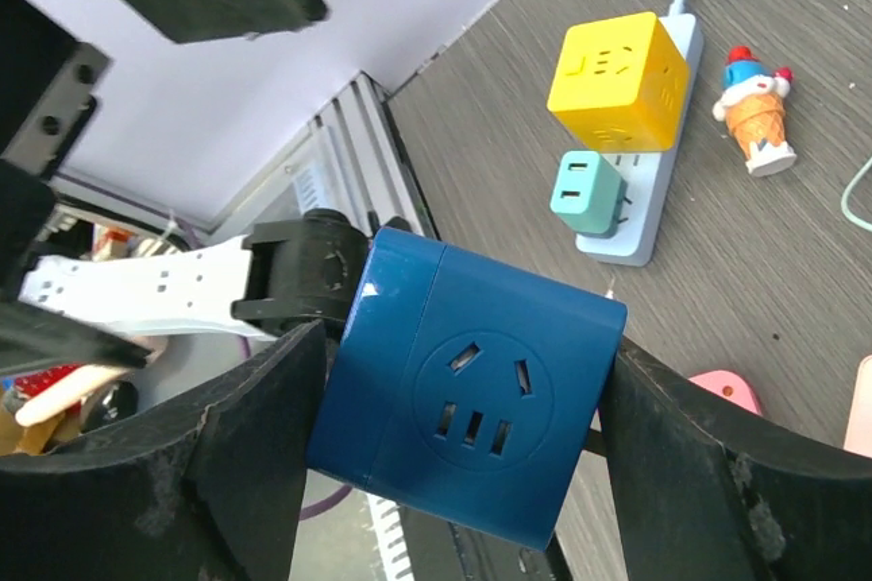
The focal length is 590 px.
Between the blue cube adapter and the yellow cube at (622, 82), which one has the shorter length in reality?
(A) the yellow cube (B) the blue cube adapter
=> B
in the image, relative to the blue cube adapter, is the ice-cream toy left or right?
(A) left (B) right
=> B
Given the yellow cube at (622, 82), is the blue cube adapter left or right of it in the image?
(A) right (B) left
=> B
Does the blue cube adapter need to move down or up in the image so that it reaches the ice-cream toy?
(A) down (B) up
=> B
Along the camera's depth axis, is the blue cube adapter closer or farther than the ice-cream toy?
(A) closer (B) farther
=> A
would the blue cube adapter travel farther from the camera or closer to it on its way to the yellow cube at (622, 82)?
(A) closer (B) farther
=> B
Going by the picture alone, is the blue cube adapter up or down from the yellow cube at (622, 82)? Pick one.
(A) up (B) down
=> B
